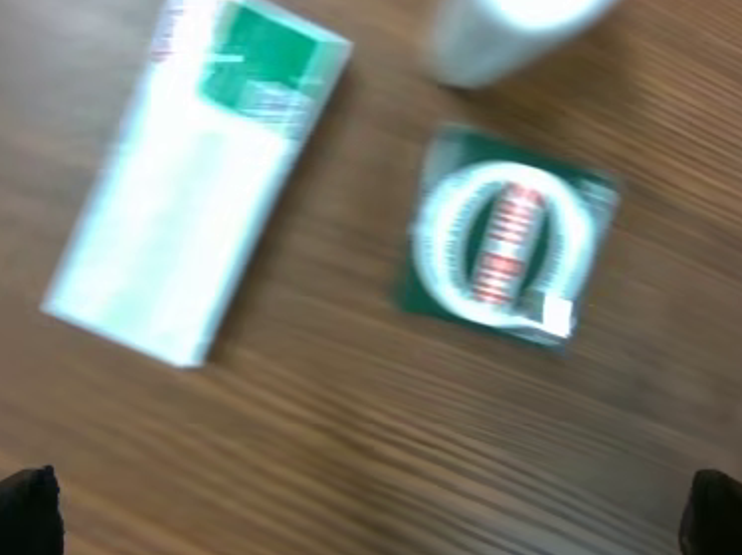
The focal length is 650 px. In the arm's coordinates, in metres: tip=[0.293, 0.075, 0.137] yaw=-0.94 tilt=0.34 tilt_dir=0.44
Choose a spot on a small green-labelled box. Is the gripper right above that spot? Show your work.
Small green-labelled box: pixel (514, 219)
Going straight down, the gripper lands at: (347, 313)
Offset right in the image: about 0.056 m
Offset up in the image: about 0.037 m
Image right, in the arm's axes = (cos(yaw), sin(yaw)) = (cos(-0.94), sin(-0.94)) = (0.590, -0.808)
Image up, in the arm's axes = (-sin(yaw), cos(yaw)) = (0.808, 0.590)
Move = offset right * image right + offset up * image up = 0.056 * (0.590, -0.808) + 0.037 * (0.808, 0.590) = (0.063, -0.023) m
Goal = tip + move = (0.293, 0.075) + (0.063, -0.023) = (0.356, 0.052) m
Distance to move = sqrt(0.063^2 + (-0.023)^2) = 0.067 m
Lined up (within 0.02 m)? 0.067 >= 0.02, so no
